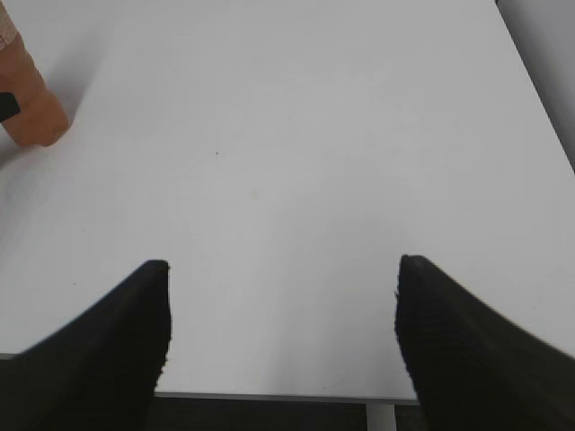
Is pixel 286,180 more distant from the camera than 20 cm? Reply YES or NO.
YES
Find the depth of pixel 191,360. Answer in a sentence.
In this image, the depth of pixel 191,360 is roughly 34.5 cm.
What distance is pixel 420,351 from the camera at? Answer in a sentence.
The z-distance from the camera to pixel 420,351 is 10.4 cm.
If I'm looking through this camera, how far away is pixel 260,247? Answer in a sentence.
From where the picture was taken, pixel 260,247 is about 40.4 cm away.
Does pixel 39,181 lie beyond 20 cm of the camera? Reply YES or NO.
YES
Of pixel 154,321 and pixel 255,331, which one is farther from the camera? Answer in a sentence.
Ranking pixel 255,331 and pixel 154,321 by depth, the farther comes out as pixel 255,331.
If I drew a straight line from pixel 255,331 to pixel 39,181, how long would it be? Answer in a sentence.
Pixel 255,331 and pixel 39,181 are 27.7 cm apart.
